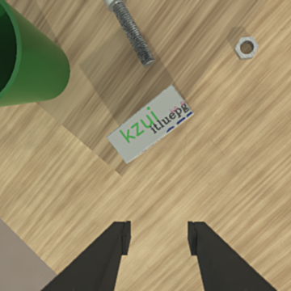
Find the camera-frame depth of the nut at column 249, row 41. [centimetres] Estimated at 21.6 centimetres.
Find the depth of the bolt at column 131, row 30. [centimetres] Estimated at 22.5 centimetres.
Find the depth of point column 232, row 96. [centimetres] Estimated at 22.9 centimetres.
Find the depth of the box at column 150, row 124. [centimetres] Estimated at 19.5 centimetres.
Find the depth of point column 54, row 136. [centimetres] Estimated at 26.4 centimetres.
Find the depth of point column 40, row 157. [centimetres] Estimated at 26.9 centimetres.
